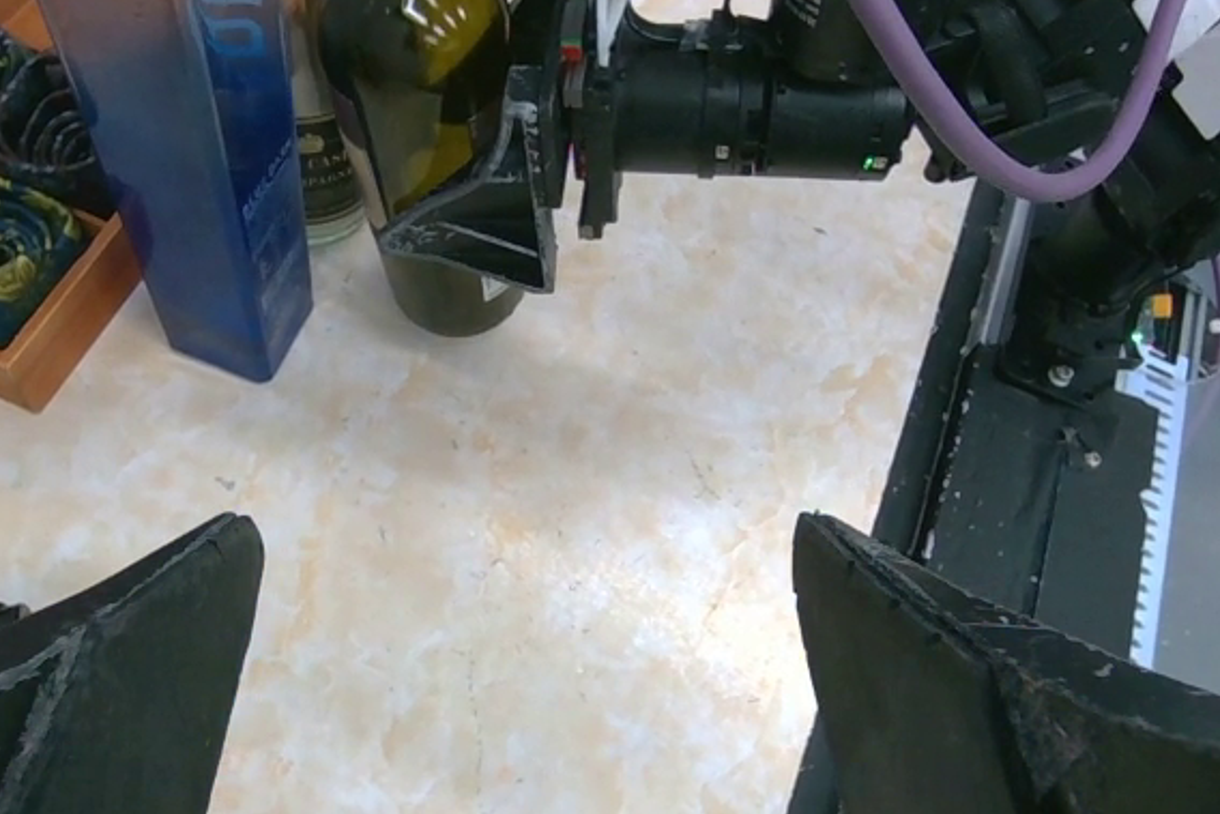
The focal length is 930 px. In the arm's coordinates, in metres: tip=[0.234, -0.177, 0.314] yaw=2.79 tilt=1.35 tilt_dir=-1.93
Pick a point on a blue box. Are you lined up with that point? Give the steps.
Blue box: pixel (198, 142)
Where the gripper would land if lowered vertically: (478, 769)
Offset right in the picture ≈ -0.109 m
Offset up in the picture ≈ 0.185 m
Picture right, in the arm's axes = (cos(yaw), sin(yaw)) = (cos(2.79), sin(2.79)) = (-0.939, 0.344)
Picture up, in the arm's axes = (-sin(yaw), cos(yaw)) = (-0.344, -0.939)
Move = offset right · picture right + offset up · picture up = -0.109 · (-0.939, 0.344) + 0.185 · (-0.344, -0.939) = (0.039, -0.211) m
New position = tip + move = (0.234, -0.177) + (0.039, -0.211) = (0.273, -0.388) m
Distance to move = √(0.039² + (-0.211)²) = 0.215 m
Lined up (within 0.02 m)? 0.215 ≥ 0.02, so no
